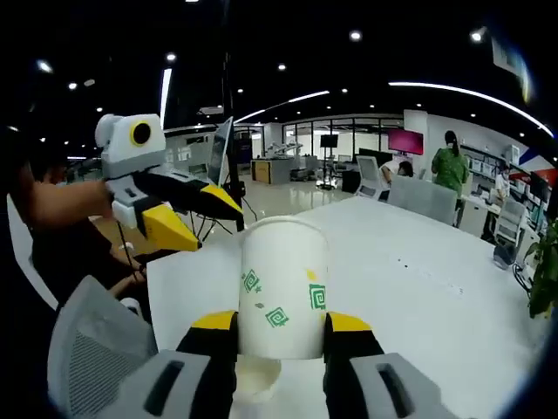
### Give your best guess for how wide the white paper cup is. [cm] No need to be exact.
about 5 cm

